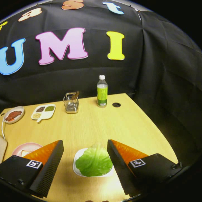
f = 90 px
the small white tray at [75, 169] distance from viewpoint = 22.1 cm.
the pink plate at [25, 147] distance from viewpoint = 24.6 cm.
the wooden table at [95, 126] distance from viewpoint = 43.3 cm.
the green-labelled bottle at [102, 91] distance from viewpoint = 51.6 cm.
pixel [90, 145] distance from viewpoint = 32.9 cm.
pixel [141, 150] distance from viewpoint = 29.5 cm.
